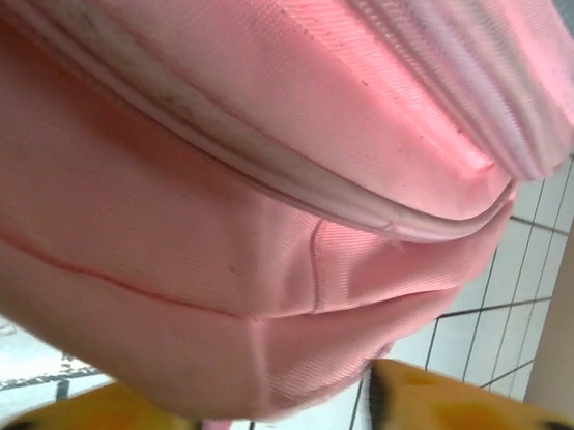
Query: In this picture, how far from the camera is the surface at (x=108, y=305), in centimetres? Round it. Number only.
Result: 7
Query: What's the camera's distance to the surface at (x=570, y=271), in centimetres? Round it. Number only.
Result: 65
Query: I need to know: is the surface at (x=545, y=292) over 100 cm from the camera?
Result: No
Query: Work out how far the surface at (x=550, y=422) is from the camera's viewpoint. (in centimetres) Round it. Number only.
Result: 6
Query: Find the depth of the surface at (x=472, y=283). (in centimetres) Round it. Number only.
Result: 39
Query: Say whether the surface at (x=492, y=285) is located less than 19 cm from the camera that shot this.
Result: No
